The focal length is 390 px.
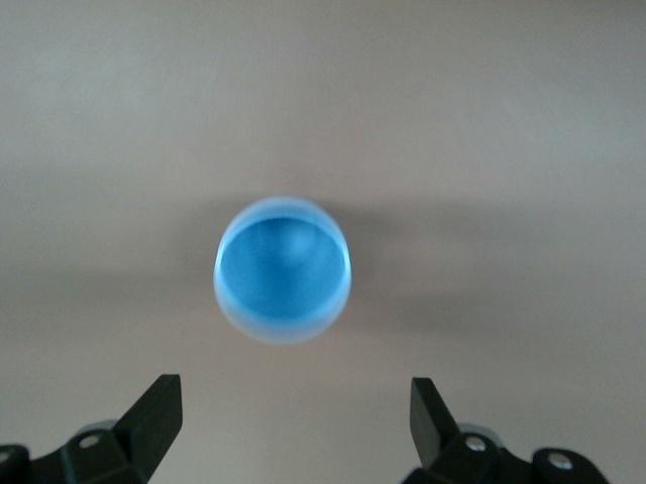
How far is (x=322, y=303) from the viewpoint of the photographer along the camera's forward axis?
0.273 metres

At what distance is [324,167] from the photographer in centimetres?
30.5

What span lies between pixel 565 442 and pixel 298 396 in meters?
0.266

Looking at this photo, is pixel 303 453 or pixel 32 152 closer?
pixel 32 152

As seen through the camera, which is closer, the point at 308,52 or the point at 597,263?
the point at 308,52

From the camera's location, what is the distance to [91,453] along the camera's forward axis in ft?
0.330

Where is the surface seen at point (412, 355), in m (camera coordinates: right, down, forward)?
(0.077, 0.100, 0.347)

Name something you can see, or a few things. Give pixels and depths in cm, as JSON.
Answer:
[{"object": "upright cup", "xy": [284, 268], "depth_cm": 31.9}]

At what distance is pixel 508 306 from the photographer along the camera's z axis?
1.117 feet

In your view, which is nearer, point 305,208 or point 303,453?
point 305,208

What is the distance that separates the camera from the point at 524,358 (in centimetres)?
35.3

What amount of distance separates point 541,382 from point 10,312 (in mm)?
468

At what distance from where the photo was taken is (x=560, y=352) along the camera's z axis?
0.354m

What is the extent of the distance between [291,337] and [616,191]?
299 mm

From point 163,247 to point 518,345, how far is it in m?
0.319

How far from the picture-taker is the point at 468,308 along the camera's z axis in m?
0.339

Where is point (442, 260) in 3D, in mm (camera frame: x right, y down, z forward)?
(98, 14, 328)

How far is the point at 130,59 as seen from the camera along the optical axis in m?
0.280
